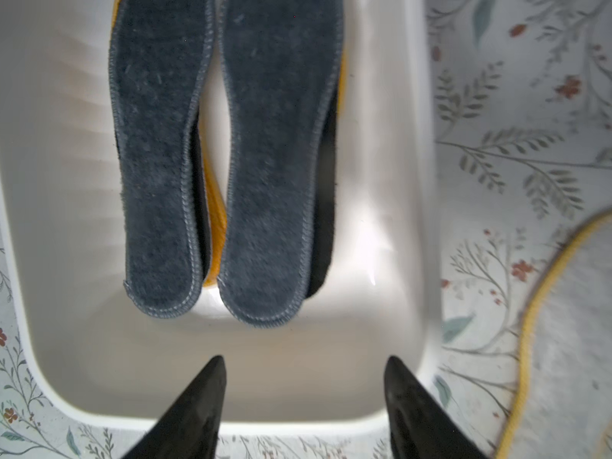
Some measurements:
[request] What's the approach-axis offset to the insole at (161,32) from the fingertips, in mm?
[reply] 153mm
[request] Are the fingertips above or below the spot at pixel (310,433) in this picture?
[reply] Above
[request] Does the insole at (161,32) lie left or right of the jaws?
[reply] Left
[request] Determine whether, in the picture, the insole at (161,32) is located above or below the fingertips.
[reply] Above
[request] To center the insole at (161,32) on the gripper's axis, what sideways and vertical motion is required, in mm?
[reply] Left 103mm; up 120mm
